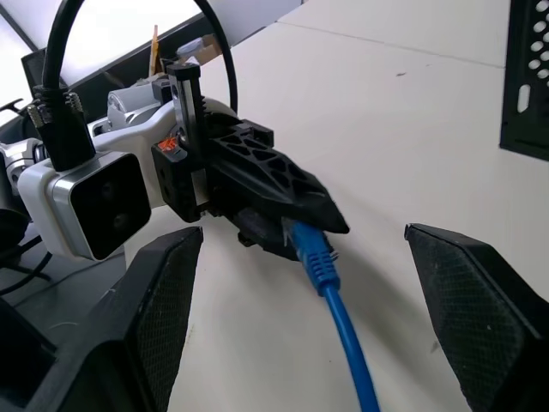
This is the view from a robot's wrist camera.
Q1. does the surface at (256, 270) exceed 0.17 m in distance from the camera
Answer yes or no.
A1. yes

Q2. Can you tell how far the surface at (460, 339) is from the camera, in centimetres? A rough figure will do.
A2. The camera is 7 cm from the surface at (460, 339).

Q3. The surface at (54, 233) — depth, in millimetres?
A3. Roughly 148 mm.

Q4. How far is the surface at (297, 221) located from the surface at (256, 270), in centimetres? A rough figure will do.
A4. I get 12 cm.

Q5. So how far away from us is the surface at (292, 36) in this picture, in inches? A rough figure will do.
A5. I'd estimate 22 in.

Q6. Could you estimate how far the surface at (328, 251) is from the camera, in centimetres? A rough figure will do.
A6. Roughly 12 cm.

